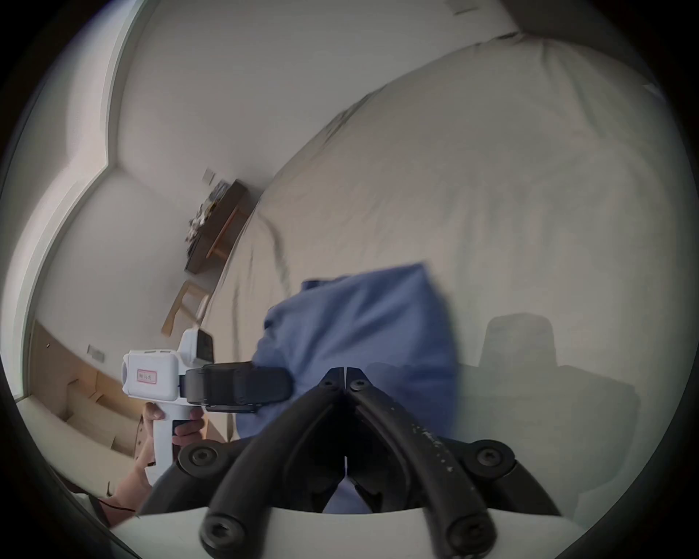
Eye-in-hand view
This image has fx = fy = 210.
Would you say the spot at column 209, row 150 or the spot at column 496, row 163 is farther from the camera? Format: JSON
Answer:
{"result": "spot at column 209, row 150"}
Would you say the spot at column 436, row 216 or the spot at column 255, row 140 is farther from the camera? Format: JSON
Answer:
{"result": "spot at column 255, row 140"}
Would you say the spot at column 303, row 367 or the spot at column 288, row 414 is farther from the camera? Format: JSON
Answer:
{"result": "spot at column 303, row 367"}
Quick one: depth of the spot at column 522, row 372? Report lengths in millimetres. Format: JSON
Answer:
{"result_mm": 93}
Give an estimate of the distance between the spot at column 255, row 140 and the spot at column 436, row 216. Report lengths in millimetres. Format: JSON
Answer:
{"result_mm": 1544}
